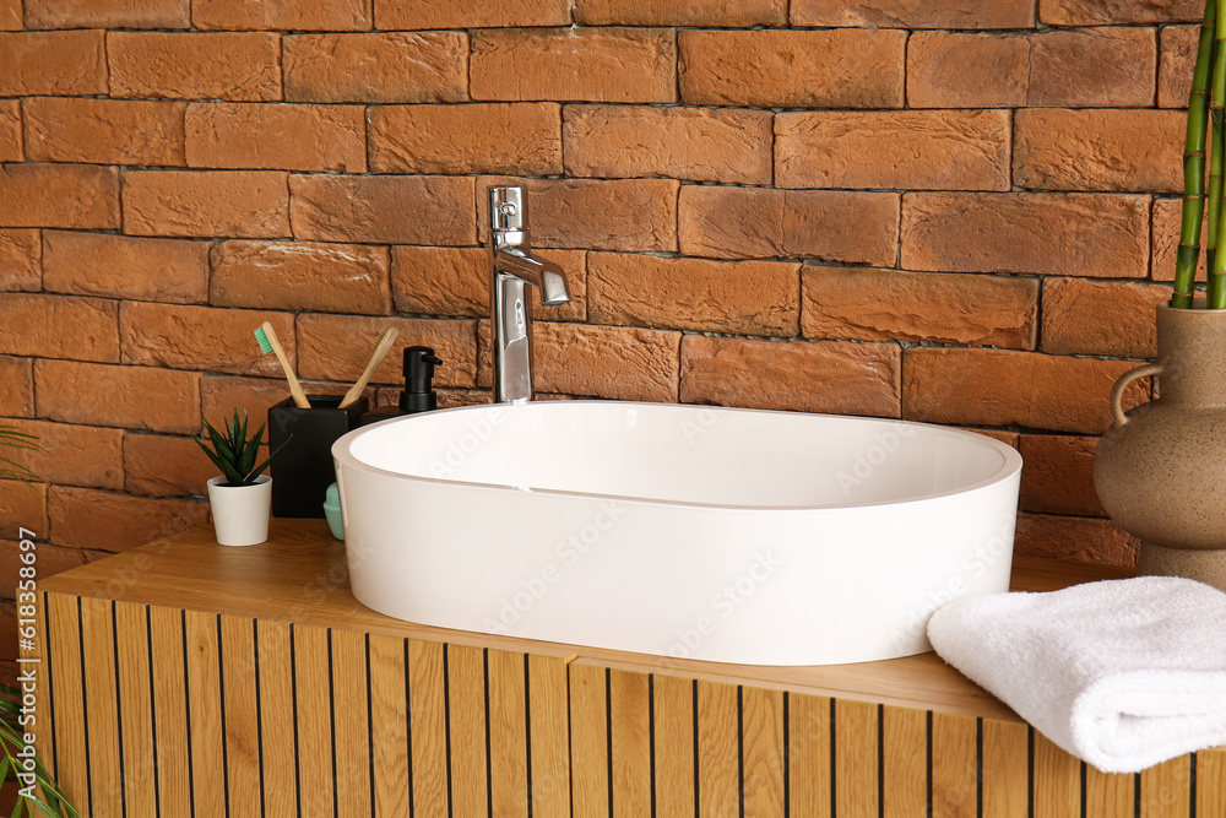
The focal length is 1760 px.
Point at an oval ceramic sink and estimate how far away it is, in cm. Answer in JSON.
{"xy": [676, 529], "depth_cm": 121.0}
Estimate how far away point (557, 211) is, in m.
1.60
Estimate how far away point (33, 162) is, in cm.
180.1
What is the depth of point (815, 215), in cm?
151.5
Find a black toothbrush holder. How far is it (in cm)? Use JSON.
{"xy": [307, 451], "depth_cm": 155.3}
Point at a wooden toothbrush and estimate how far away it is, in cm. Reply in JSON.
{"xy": [276, 348], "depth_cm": 158.6}
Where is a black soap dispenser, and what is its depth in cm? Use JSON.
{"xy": [412, 388], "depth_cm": 155.3}
